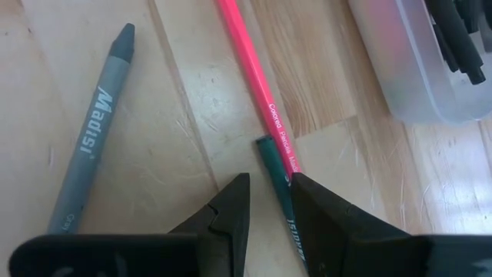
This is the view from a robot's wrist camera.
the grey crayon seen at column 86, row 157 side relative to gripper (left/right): Left.
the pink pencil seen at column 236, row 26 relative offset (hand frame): Left: 2 centimetres / up: 6 centimetres / forward: 3 centimetres.
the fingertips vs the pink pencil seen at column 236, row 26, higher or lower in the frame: Lower.
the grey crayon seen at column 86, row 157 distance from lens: 9 centimetres.
